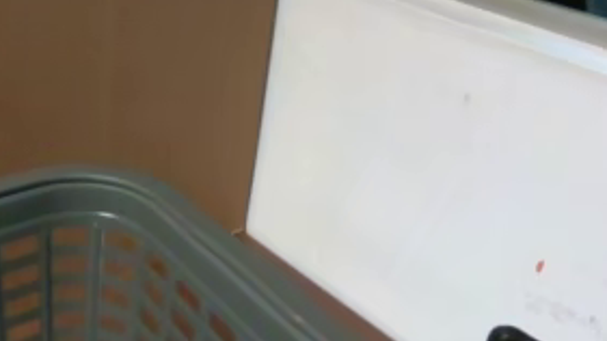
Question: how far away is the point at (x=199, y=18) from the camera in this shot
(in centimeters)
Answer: 69.4 cm.

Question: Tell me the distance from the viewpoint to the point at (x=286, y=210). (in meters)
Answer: 0.854 m.

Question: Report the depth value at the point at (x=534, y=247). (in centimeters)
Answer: 65.6 cm.

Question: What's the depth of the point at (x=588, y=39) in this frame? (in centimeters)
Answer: 60.0 cm.

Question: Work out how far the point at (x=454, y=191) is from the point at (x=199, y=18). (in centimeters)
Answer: 29.8 cm.

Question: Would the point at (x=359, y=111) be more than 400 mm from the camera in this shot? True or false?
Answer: True.

